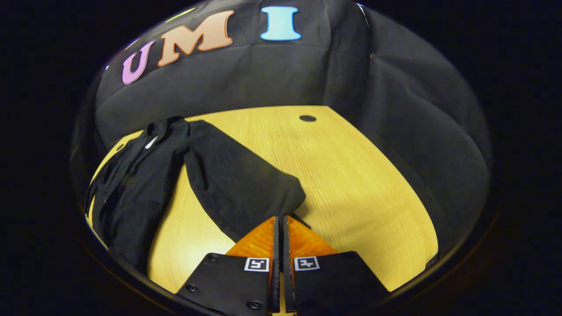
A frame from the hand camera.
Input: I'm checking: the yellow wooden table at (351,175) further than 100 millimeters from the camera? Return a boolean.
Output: True
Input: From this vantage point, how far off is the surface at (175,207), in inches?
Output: 7.2 inches.
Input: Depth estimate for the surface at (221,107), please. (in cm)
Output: 52.3 centimeters.
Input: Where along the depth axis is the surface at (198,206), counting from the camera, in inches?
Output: 7.4 inches.
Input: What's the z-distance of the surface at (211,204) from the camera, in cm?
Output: 18.3 centimeters.
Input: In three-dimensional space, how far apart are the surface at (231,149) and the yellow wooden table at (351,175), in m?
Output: 0.237 meters.
